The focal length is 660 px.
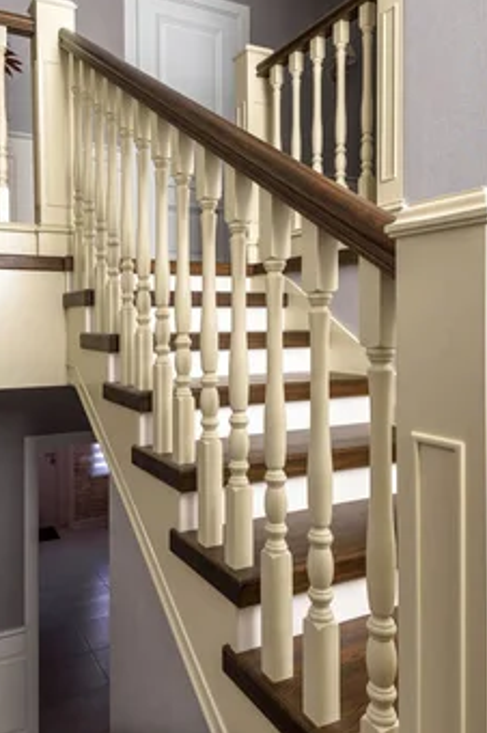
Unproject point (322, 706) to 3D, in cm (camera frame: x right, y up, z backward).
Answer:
(12, -53, -105)

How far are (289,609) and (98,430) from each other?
967mm

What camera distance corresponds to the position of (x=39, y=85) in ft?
7.09

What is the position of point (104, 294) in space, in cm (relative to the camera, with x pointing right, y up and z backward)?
(-40, 21, -187)

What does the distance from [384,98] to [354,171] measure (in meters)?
1.84

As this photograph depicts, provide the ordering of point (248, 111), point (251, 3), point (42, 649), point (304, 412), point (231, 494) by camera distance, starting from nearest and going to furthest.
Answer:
point (231, 494) → point (304, 412) → point (248, 111) → point (251, 3) → point (42, 649)

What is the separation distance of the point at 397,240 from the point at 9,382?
1.64 m

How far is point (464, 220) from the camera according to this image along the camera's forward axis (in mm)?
625

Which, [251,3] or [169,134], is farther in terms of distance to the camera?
[251,3]

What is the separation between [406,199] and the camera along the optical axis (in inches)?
78.3

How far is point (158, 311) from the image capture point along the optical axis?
1.53 m

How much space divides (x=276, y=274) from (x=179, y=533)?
0.63m

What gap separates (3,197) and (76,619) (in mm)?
4325

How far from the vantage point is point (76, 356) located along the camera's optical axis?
2.10 metres

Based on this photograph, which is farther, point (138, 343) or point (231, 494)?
point (138, 343)

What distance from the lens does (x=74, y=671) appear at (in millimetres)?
4582

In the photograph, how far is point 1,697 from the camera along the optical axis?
3303mm

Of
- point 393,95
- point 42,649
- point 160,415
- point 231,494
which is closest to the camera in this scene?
point 231,494

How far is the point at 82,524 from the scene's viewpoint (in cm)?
802

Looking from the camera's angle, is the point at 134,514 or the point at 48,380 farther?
the point at 48,380

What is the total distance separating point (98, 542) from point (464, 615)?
293 inches

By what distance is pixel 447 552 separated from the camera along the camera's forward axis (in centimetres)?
67

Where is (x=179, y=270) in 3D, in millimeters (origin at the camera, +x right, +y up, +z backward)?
(-139, 208, -1420)
